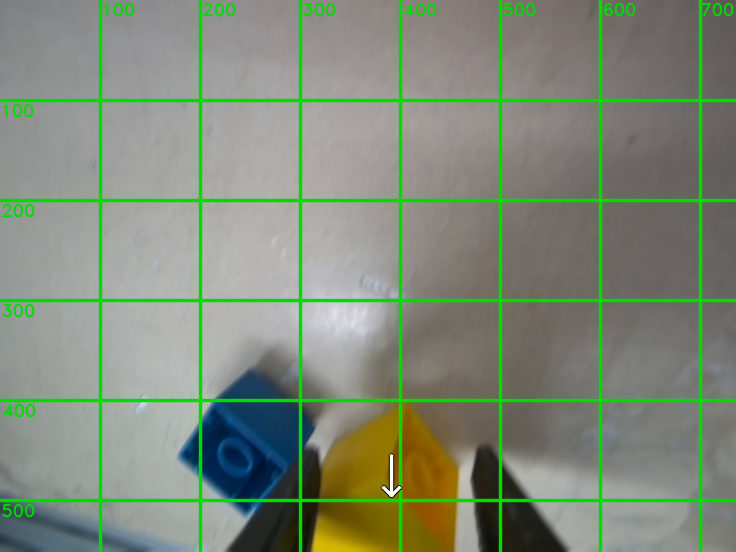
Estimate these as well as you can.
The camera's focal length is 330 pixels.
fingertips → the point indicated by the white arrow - 0.9 cm
